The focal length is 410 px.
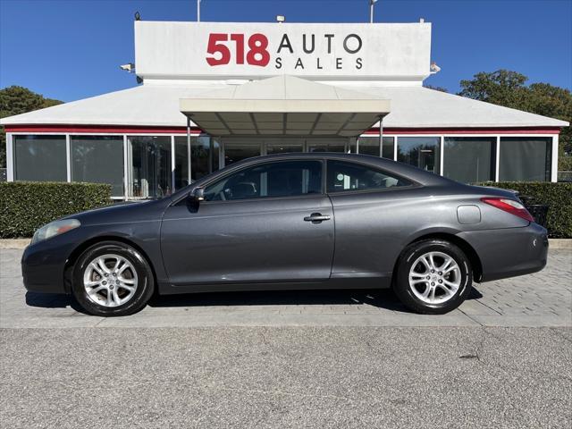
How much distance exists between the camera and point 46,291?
4.10 m

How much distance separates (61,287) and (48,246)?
1.40ft

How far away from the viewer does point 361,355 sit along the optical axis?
3.25 m

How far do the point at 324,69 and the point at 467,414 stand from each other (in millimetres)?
12887

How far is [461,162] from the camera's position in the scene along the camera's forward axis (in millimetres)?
12055

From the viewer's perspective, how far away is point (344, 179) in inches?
169

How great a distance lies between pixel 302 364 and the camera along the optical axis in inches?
122

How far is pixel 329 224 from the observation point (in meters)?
4.00

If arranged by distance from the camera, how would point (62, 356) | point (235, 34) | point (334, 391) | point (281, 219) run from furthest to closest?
1. point (235, 34)
2. point (281, 219)
3. point (62, 356)
4. point (334, 391)

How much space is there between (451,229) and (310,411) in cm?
241

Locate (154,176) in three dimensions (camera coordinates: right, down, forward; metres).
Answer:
(-3.89, -1.12, 12.08)

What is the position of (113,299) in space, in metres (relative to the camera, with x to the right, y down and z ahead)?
(-1.73, 0.86, 4.10)

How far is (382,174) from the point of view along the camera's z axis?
4.27 metres

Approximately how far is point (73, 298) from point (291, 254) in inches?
107

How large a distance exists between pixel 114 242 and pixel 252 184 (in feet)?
4.85

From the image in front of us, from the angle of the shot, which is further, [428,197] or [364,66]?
[364,66]

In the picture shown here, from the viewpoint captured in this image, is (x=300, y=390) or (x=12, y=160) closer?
(x=300, y=390)

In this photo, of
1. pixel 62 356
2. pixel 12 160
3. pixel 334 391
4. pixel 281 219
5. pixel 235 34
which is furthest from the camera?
pixel 235 34

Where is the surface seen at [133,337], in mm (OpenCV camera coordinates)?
(-1346, 1085, 3611)

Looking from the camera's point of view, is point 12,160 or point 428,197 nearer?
point 428,197

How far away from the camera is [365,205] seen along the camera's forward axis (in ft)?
13.4

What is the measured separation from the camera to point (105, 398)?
8.62ft

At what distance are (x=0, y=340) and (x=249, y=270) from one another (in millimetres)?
2270
